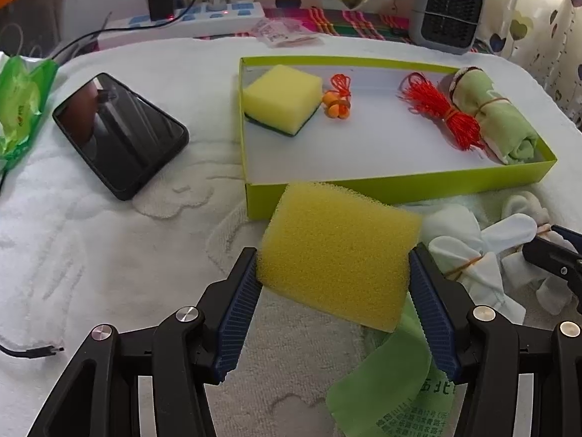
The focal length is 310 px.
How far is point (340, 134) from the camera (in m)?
0.251
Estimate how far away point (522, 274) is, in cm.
16.5
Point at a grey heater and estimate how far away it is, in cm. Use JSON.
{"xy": [444, 11], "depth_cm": 40.9}
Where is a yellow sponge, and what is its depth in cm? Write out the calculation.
Pixel: (339, 252)
Edges: (319, 310), (360, 194)
Span in pixels = √((360 − 319)² + (310 − 194)²) = 123 px
Real span ≈ 4.9 cm
Distance = focal length × real span / span in pixels = 310 × 4.9 / 123 = 12.3 cm
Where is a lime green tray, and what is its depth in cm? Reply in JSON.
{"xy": [399, 179], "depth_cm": 18.9}
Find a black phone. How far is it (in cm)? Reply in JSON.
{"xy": [119, 134], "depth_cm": 20.3}
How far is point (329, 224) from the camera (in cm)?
11.8
